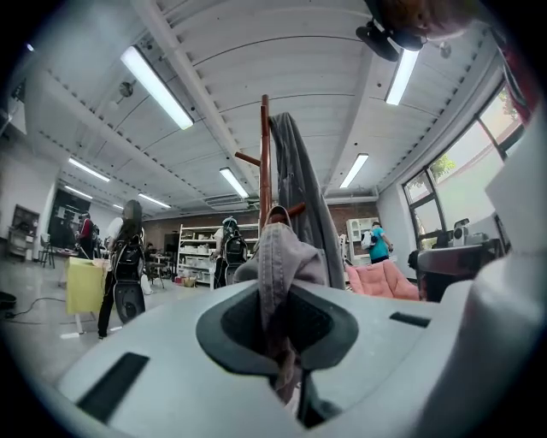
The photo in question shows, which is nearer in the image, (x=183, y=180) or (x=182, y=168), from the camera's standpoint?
(x=182, y=168)

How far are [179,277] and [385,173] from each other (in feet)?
21.241

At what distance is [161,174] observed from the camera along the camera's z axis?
249.3 cm

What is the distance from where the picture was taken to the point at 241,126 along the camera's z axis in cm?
171.5

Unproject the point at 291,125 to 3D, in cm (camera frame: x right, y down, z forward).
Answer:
(6.4, -32.8, 39.7)

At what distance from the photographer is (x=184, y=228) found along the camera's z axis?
378.5 cm

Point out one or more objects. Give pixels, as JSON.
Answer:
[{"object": "cap", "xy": [281, 256]}]

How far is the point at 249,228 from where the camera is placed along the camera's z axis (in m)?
4.113

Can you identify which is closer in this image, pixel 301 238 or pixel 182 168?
pixel 301 238

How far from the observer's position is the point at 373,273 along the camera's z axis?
1247mm

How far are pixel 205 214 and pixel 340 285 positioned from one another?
4.769 m

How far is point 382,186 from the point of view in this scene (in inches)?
128.13

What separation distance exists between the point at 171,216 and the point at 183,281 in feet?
8.678

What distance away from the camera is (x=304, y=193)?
1.101 ft

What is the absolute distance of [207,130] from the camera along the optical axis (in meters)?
1.693

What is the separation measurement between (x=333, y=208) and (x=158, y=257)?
6050mm

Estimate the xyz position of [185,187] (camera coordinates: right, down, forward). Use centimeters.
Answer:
(-255.0, -87.8, 328.3)
